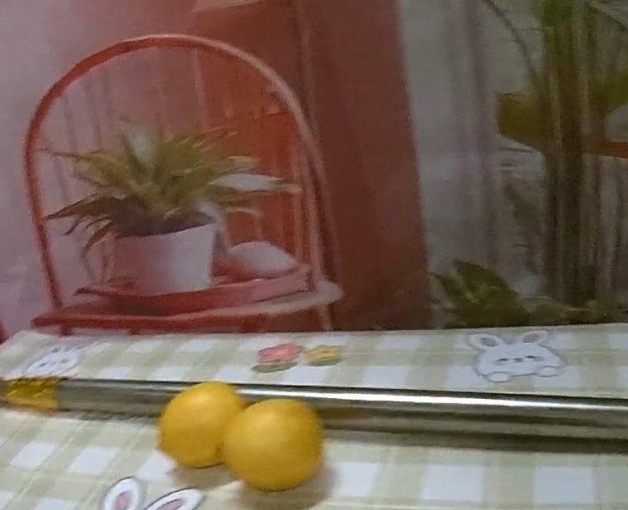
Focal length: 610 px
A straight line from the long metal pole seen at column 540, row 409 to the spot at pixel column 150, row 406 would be 286 millimeters long.
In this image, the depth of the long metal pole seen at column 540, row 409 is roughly 345 millimeters.
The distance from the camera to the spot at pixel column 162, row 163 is 744 millimeters.
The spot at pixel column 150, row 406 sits 452 millimeters from the camera.
